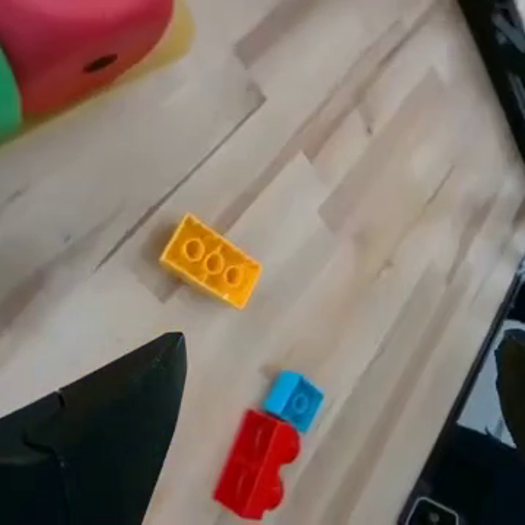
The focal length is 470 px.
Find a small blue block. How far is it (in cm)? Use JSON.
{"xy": [293, 401], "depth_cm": 33.0}
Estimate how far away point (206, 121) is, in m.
0.31
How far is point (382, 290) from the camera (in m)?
0.42
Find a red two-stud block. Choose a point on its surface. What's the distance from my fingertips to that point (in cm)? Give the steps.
Where the fingertips would meet: pixel (339, 349), depth ≈ 11.0 cm
Red two-stud block: pixel (267, 445), depth ≈ 30.7 cm
Forward = object depth - fingertip depth = 30.7 - 11.0 = 19.7 cm
Right of the fingertips ≈ -2.8 cm
Down from the fingertips ≈ 9.7 cm
Straight-line distance = √(forward² + right² + down²) = √(19.7² + (-2.8)² + 9.7²) = 22.1 cm
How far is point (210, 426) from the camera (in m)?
0.31
